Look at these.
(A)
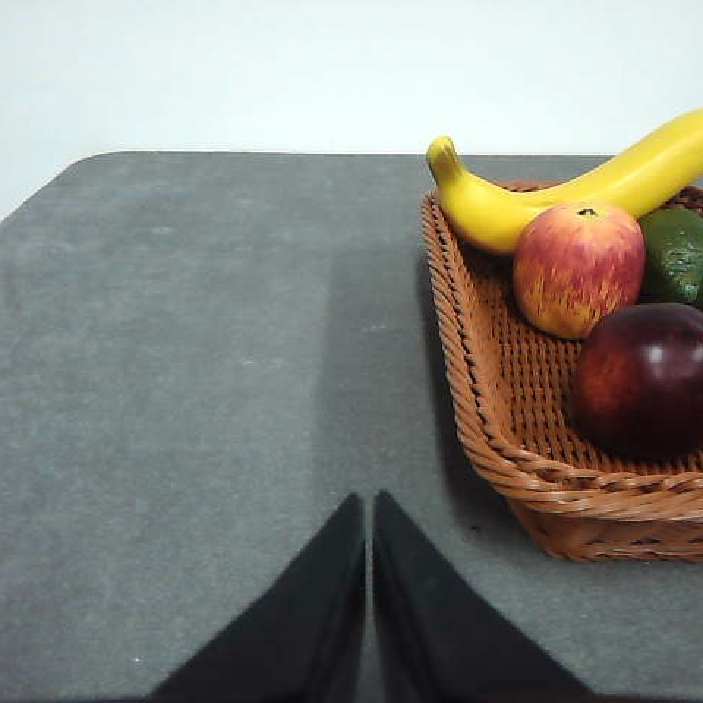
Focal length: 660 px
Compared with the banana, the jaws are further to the left in the image.
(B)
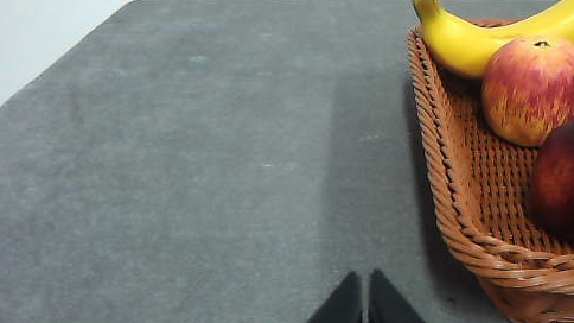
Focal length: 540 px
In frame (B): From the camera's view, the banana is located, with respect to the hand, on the right.
